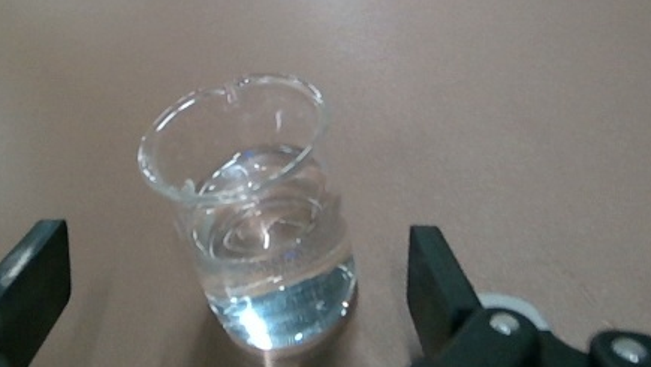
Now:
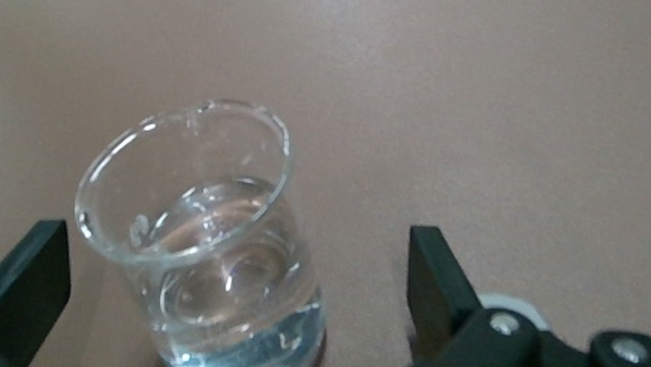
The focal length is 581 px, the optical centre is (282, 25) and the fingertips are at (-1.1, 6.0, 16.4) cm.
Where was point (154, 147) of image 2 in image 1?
[198, 119]
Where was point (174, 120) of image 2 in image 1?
[214, 94]
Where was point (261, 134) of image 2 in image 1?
[297, 103]
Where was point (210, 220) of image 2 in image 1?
[253, 181]
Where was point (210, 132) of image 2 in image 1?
[248, 104]
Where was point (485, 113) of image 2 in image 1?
[490, 93]
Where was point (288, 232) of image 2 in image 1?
[320, 195]
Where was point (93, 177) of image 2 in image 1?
[152, 136]
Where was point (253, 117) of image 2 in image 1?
[290, 88]
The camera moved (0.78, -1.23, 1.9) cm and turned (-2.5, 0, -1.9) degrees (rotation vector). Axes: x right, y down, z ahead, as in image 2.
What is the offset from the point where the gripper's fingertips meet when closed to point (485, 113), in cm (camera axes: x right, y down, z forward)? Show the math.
Match in image 1: (490, 93)
Lens distortion: small
Without the rotation = (490, 93) rotated by (2.5, 0, 1.9) degrees = (487, 74)
Shift in y = 74 - 113 = -39 px
Pixels from centre = 74 - 25 = 49 px
Depth = (focal length * move down - pixels from centre * move ahead) / shift = (581 * (-1.23) - 49 * 1.9) / (-39) = (-714.63 - 93.1) / (-39) = -807.73 / (-39) = 20.7 cm
Right of the camera = (x - centre x) * depth / focal length = (485 - 282) * 20.7 / 581 = 7.2 cm
Down from the camera = (y - centre y) * depth / focal length = (113 - 25) * 20.7 / 581 = 3.1 cm
From the fingertips = (right, down, depth) - fingertips = (7.2, 3.1, 20.7) - (-1.1, 6.0, 16.4) = (8.3, -2.9, 4.3) cm
Between the fingers? no
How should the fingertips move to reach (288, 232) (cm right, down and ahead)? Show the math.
Match in image 1: (320, 195)
Lens distortion: small
Without the rotation = (320, 195) rotated by (2.5, 0, 1.9) degrees = (314, 169)
Shift in y = 169 - 232 = -63 px
Pixels from centre = 169 - 25 = 144 px
Depth = (focal length * move down - pixels from centre * move ahead) / shift = (581 * (-1.23) - 144 * 1.9) / (-63) = (-714.63 - 273.6) / (-63) = -988.23 / (-63) = 15.7 cm
Right of the camera = (x - centre x) * depth / focal length = (288 - 282) * 15.7 / 581 = 0.2 cm
Down from the camera = (y - centre y) * depth / focal length = (232 - 25) * 15.7 / 581 = 5.6 cm
From the fingertips = (right, down, depth) - fingertips = (0.2, 5.6, 15.7) - (-1.1, 6.0, 16.4) = (1.3, -0.4, -0.7) cm
Between the fingers? yes
